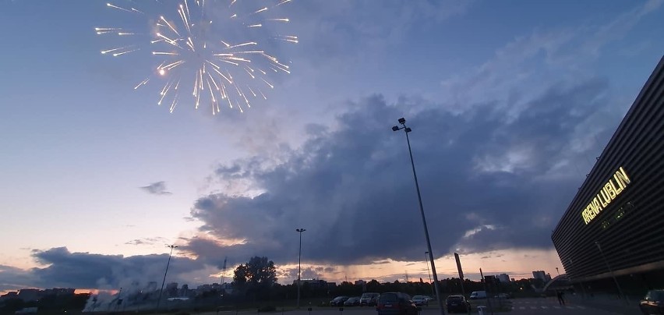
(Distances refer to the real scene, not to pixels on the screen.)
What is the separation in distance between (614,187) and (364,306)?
3548 centimetres

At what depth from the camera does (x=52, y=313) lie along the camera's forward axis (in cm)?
7450

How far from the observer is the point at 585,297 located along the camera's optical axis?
6353cm

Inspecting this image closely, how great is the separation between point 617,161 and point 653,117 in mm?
10835

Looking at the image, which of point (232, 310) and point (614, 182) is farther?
point (232, 310)

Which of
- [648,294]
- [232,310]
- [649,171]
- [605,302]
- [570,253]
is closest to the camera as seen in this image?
[648,294]

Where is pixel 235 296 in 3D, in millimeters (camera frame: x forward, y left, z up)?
(76688, 23447, -33889)

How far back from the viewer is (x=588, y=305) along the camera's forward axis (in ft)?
129

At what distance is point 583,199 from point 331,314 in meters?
44.3

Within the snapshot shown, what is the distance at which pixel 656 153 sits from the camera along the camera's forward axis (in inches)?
1053

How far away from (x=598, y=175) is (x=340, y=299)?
4362 centimetres

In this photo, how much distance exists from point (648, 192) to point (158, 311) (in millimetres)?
84495

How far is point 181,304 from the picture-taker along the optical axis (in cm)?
7788

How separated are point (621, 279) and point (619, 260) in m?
8.25

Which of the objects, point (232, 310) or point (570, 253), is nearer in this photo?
point (232, 310)

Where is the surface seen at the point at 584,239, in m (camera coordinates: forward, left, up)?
(56.09, -45.06, -14.65)

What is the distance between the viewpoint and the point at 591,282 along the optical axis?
70.4 metres

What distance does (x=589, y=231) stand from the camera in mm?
51188

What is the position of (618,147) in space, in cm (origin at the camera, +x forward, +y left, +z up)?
(3353, -3051, 104)

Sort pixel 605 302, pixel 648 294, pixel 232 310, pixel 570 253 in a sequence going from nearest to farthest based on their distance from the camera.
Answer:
pixel 648 294
pixel 605 302
pixel 232 310
pixel 570 253

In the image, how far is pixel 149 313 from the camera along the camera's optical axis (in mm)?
59406

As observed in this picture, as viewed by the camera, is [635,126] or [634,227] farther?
[634,227]

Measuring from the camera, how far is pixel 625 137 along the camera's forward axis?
31.4 metres
